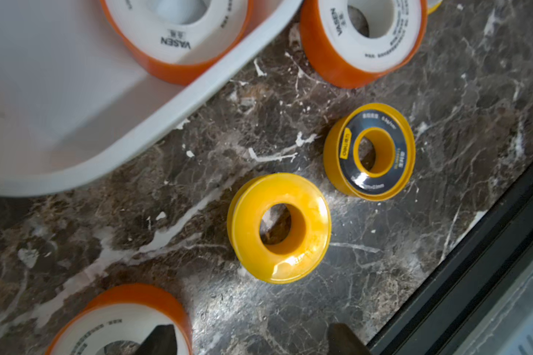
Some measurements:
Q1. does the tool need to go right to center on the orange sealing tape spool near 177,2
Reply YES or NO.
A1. NO

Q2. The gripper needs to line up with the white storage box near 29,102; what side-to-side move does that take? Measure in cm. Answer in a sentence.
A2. Compared with the fingertips, the white storage box near 29,102 sits off to the side by 11.5 cm to the left.

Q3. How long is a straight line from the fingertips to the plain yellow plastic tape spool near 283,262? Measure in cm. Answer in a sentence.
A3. Measured from the fingertips, the plain yellow plastic tape spool near 283,262 is 5.0 cm away.

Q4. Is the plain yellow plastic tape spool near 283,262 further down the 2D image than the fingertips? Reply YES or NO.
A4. NO.

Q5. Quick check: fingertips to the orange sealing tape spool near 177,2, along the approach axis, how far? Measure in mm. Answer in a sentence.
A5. Only counting the approach direction, the orange sealing tape spool near 177,2 is forward of the fingertip plane by 109 mm.

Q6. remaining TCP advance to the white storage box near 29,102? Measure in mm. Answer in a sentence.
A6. The approach-axis offset between the TCP and the white storage box near 29,102 is 74 mm.

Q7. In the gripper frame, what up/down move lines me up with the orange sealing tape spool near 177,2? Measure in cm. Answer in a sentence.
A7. The up/down move of the end effector in its own frame that lines it up with the orange sealing tape spool near 177,2 is 11.5 cm up.

